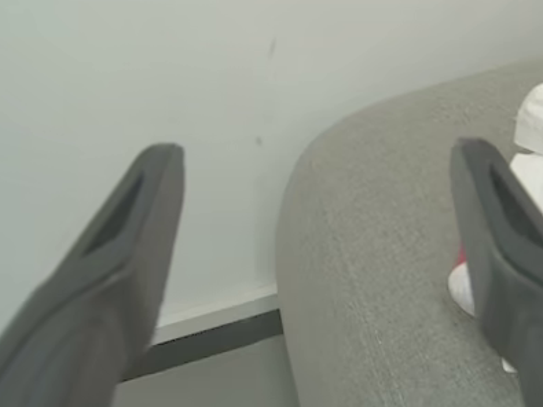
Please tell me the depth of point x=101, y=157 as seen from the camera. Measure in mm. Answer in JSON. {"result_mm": 656}
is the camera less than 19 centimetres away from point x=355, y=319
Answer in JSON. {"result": false}
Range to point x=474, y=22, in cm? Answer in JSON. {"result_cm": 63.7}
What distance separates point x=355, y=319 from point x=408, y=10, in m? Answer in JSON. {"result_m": 0.353}
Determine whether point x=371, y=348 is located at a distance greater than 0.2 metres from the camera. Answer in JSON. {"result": true}
